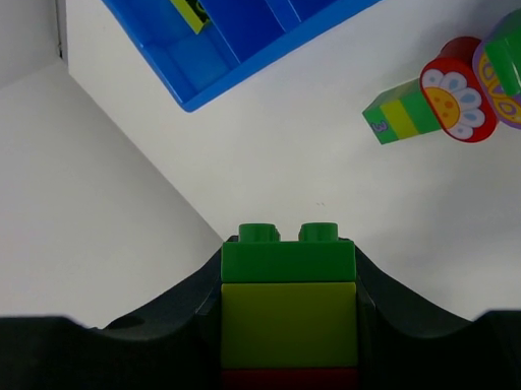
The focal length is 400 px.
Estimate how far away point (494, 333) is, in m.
0.037
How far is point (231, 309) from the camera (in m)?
0.092
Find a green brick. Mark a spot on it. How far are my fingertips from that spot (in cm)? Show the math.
Where the fingertips would meet: at (289, 242), depth: about 14.9 cm
Green brick: at (280, 324), depth: about 9.1 cm
Forward = object depth - fingertip depth = 9.1 - 14.9 = -5.8 cm
Right of the fingertips: about -0.1 cm
Down from the fingertips: about 1.1 cm
Straight-line distance = sqrt(forward^2 + right^2 + down^2) = sqrt((-5.8)^2 + (-0.1)^2 + 1.1^2) = 5.9 cm
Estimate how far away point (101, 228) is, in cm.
80.0
